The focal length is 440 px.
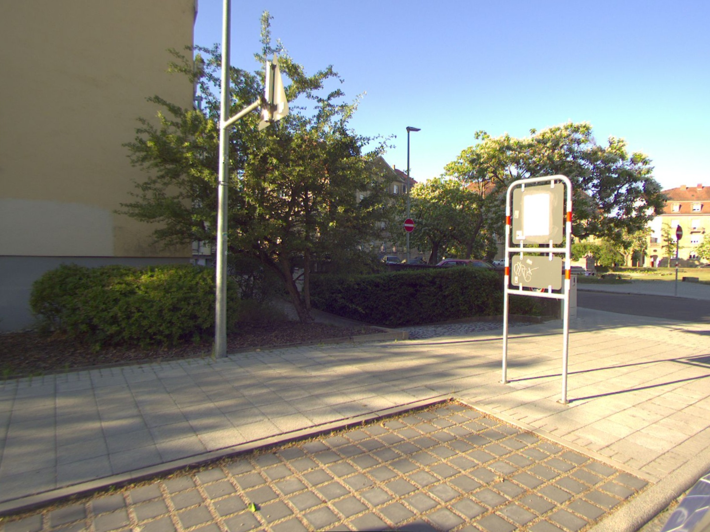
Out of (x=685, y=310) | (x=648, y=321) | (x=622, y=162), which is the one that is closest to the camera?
(x=648, y=321)

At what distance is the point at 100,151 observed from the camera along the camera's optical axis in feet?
24.4

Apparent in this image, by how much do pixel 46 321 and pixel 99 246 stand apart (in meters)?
1.63

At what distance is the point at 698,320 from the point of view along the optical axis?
34.8 ft

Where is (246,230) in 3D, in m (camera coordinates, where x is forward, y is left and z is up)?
(6.24, 1.53, 0.49)

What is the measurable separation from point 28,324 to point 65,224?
5.18ft

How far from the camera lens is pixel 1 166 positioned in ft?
22.1

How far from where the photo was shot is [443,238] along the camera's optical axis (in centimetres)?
4846

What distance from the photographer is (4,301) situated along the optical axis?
6.83 meters

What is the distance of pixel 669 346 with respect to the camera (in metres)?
7.27

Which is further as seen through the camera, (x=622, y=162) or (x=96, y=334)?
(x=622, y=162)

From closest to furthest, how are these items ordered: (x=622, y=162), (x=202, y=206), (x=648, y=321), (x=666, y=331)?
(x=202, y=206), (x=666, y=331), (x=648, y=321), (x=622, y=162)

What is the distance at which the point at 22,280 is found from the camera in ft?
22.8

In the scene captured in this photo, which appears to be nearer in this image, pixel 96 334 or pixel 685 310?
pixel 96 334

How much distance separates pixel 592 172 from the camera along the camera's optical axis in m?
29.4

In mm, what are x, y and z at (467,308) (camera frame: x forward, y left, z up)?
(11557, -2951, -1077)

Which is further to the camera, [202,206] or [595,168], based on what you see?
[595,168]

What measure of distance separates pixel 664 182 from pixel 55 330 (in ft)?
103

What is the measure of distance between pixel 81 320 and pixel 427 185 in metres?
46.9

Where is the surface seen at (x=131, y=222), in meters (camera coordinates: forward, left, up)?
(7.70, 3.88, 0.74)

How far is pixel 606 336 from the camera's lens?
7973 millimetres

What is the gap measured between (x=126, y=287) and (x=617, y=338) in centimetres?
794

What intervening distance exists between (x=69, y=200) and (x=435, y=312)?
9113 mm
